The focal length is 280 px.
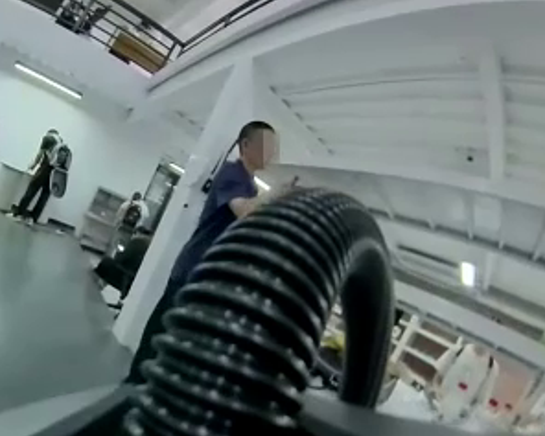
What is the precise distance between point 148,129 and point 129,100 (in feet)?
3.556

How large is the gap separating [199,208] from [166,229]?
0.276m

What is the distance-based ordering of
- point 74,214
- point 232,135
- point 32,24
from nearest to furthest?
point 232,135, point 32,24, point 74,214

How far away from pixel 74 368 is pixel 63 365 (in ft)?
0.225

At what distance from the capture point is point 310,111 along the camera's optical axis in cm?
298.4

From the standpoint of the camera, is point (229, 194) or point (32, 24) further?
point (32, 24)

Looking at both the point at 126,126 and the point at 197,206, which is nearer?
the point at 197,206

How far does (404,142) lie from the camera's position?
2.841 metres

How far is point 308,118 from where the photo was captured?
3.142 m

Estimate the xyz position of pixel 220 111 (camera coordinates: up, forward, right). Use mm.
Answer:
(812, 2035, -362)

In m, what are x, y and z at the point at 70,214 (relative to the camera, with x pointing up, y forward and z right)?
(0.145, 4.126, -3.577)

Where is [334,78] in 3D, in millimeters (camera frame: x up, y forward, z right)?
(1160, 2321, 554)

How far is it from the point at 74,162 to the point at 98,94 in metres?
1.317

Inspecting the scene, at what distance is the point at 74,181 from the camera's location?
4.072 m

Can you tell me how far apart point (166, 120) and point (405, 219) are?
3884 mm

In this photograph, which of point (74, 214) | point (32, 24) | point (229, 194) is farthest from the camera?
point (74, 214)

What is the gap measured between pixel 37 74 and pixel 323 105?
4.231 meters

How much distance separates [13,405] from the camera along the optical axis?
66.7cm

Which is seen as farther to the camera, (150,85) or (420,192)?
(150,85)

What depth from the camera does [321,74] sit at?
2.276 meters

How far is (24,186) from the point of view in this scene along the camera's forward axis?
3.252 metres

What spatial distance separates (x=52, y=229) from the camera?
3710mm

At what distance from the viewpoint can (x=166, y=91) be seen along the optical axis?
322.7 cm
